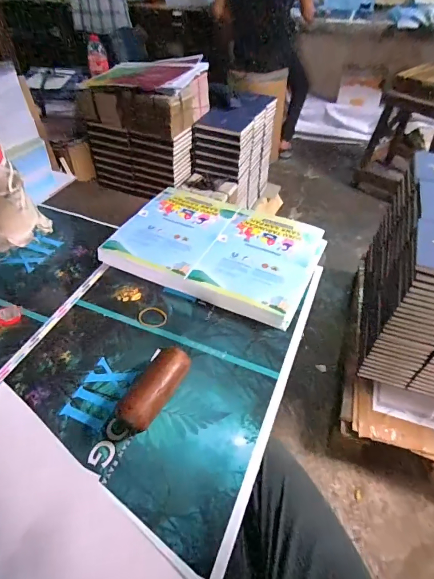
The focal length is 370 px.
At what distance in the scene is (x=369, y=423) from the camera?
108.5cm

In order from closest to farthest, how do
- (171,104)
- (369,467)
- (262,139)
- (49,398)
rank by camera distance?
(49,398)
(369,467)
(171,104)
(262,139)

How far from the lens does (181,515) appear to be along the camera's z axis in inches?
14.16

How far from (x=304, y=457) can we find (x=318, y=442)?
72 mm

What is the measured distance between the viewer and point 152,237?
0.599 m

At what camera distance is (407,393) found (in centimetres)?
117.0

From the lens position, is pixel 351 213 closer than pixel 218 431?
No

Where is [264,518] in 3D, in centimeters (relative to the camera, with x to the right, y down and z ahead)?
(6.2, 30.1, 48.1)

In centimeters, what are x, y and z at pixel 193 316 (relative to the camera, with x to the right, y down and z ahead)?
(-3.4, 3.8, 52.6)

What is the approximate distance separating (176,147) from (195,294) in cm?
112.5

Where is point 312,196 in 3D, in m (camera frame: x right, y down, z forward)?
(0.607, -0.596, 2.341)

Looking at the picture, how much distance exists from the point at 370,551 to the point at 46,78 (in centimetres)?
207.6

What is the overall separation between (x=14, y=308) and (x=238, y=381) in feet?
1.092

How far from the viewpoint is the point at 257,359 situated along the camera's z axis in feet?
1.572

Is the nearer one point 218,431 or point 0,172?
point 218,431

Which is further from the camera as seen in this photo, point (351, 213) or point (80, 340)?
point (351, 213)

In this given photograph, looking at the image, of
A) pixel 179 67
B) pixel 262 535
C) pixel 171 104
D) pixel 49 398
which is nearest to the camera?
pixel 49 398

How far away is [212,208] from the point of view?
66.5cm

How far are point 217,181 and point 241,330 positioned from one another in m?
1.222

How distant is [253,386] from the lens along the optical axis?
45.2 cm

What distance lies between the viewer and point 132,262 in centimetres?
57.2

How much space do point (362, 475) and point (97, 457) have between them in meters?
1.025

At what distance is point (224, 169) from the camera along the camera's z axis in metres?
1.650
